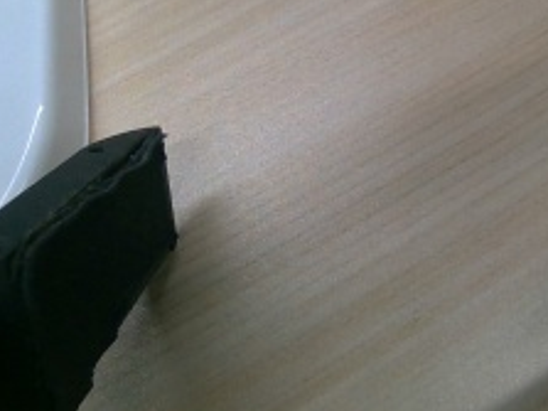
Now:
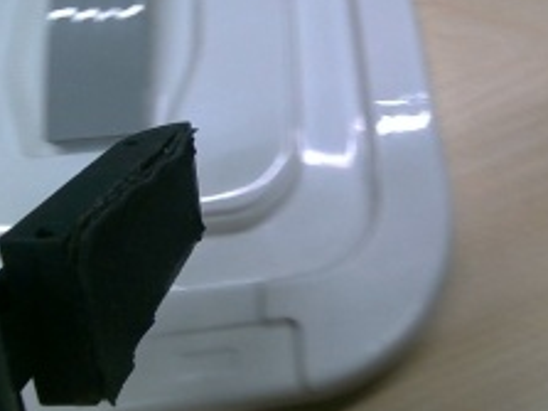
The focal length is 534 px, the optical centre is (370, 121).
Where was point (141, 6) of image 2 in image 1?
out of view
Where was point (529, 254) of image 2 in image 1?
[196, 159]
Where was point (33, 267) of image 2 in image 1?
on the gripper
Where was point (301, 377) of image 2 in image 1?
out of view
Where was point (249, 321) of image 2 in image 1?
out of view
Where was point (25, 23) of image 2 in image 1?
out of view
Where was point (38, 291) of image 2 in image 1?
on the gripper
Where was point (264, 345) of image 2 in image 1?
out of view
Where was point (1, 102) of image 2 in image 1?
out of view
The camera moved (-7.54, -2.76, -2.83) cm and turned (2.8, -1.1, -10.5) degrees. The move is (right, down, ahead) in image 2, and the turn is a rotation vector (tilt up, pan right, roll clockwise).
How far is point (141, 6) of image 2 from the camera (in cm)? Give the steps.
Same point in image 1: out of view, so can't triangulate
Estimated depth ≈ 15.2 cm
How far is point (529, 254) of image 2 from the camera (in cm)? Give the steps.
Same point in image 1: (196, 159)
Lens distortion: small
Corrected for the turn = (196, 159) rotated by (-2.8, 1.1, 10.5) degrees = (200, 153)
Parallax in x = 200 − 529 = -329 px
Pixels from centre = 200 − 370 = -170 px
Depth = (focal length × move right − pixels from centre × move ahead) ÷ parallax = (534 × (-7.54) − (-170) × (-2.83)) ÷ (-329) = (-4026.36 − 481.1) ÷ (-329) = -4507.46 ÷ (-329) = 13.7 cm
